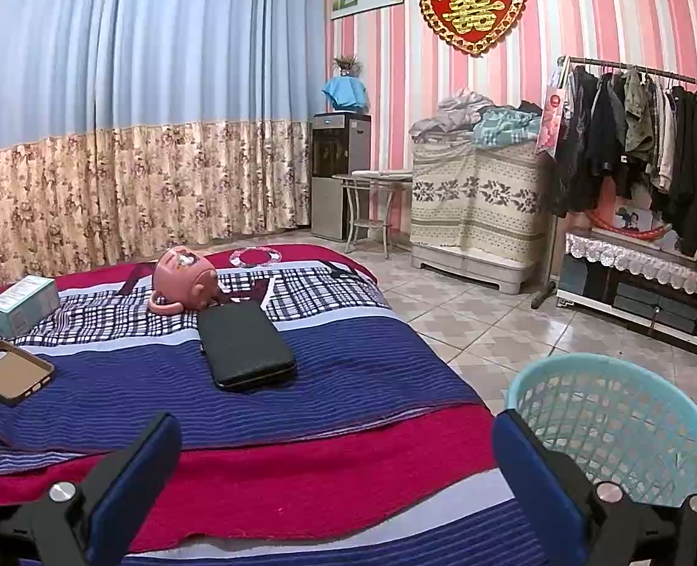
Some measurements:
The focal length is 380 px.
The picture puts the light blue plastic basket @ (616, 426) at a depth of 14 inches.
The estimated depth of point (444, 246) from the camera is 86 inches.
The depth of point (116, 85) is 74 inches.
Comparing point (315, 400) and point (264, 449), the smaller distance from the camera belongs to point (264, 449).
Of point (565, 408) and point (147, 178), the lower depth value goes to point (565, 408).
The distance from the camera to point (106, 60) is 69 inches.
